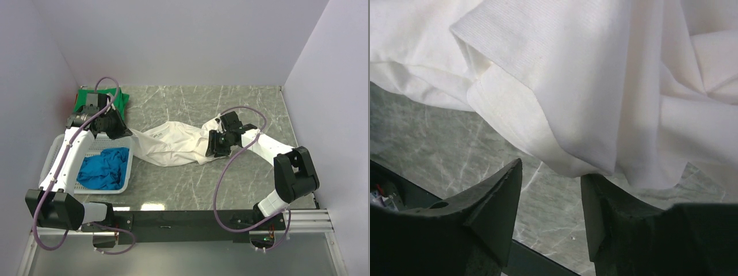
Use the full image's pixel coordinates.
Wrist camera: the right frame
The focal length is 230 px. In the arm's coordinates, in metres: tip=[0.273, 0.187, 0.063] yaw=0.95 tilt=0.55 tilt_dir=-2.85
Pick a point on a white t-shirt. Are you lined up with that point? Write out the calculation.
White t-shirt: at (571, 86)
Spot straight below the gripper: (580, 130)
Offset right in the picture ≈ 0.023 m, after correcting for the viewing angle (in raw pixels, the point is left of the landing spot)
Offset up in the picture ≈ 0.063 m
Picture right, in the arm's axes = (cos(yaw), sin(yaw)) = (cos(0.95), sin(0.95)) = (0.582, 0.813)
Picture up, in the arm's axes = (-sin(yaw), cos(yaw)) = (-0.813, 0.582)
Move = offset right · picture right + offset up · picture up = 0.023 · (0.582, 0.813) + 0.063 · (-0.813, 0.582) = (-0.038, 0.055) m
New position = tip + move = (0.273, 0.187) + (-0.038, 0.055) = (0.235, 0.242) m
Distance to move = √((-0.038)² + 0.055²) = 0.067 m
Lined up (within 0.02 m)? 0.067 ≥ 0.02, so no
